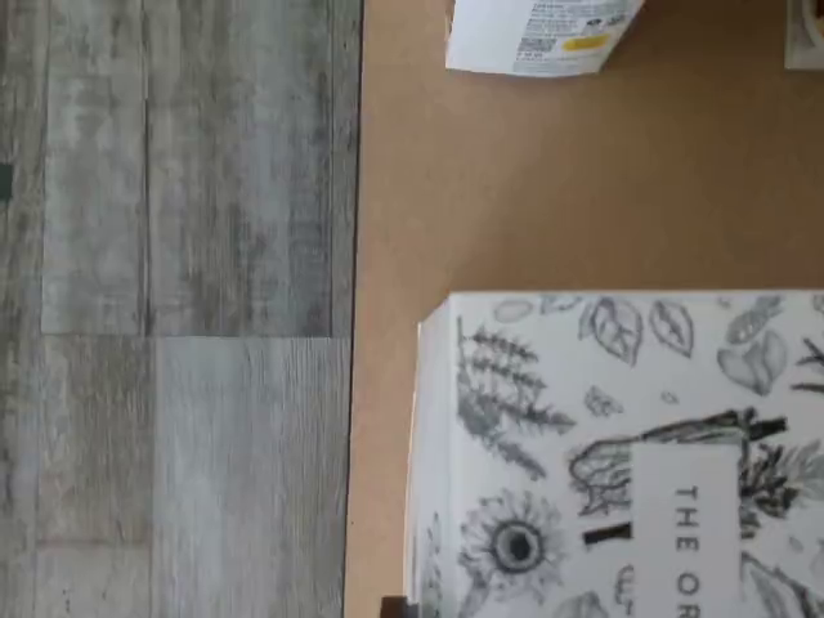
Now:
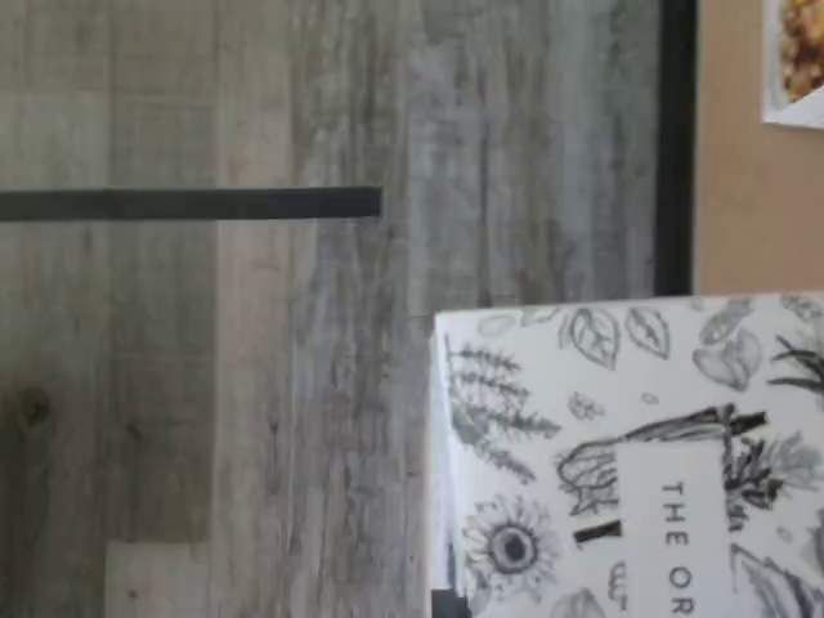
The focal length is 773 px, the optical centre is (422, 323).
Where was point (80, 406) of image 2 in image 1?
out of view
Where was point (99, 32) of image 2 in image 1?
out of view
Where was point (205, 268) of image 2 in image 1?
out of view
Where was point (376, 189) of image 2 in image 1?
[8, 166]
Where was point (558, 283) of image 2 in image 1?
[243, 290]
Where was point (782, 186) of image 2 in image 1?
[472, 154]
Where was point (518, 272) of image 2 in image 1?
[191, 274]
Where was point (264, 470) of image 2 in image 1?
out of view
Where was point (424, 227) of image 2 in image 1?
[66, 214]
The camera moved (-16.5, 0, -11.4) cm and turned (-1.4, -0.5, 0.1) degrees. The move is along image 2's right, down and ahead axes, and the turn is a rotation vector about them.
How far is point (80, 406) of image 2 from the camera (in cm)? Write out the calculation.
In image 1: out of view, so can't triangulate
Depth: about 48.1 cm
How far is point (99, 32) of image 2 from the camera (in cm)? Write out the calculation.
In image 1: out of view, so can't triangulate
Depth: about 48.6 cm
